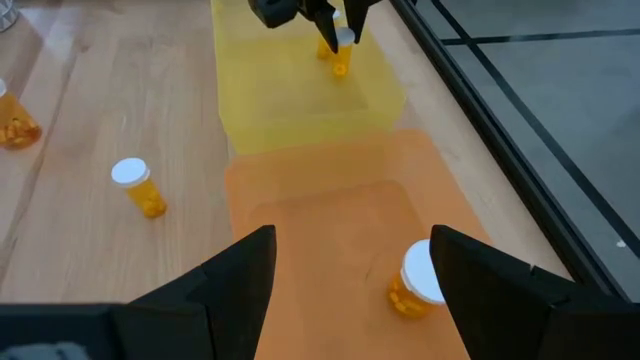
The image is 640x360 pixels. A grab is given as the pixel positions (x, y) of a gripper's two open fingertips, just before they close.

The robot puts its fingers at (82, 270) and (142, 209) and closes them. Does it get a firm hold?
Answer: No

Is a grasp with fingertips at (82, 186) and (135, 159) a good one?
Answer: No

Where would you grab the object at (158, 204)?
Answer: [[116, 206], [168, 177]]

